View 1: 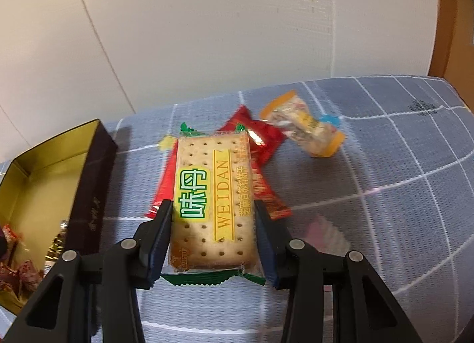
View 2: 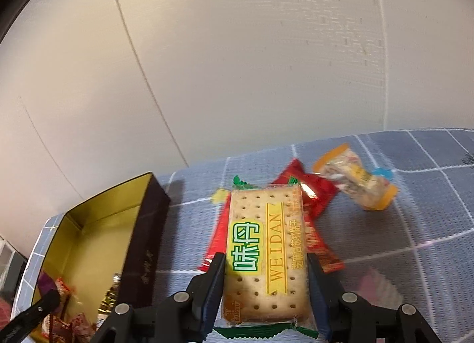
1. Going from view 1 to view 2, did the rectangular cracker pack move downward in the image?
yes
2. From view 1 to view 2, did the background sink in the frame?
yes
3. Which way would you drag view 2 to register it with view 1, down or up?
up
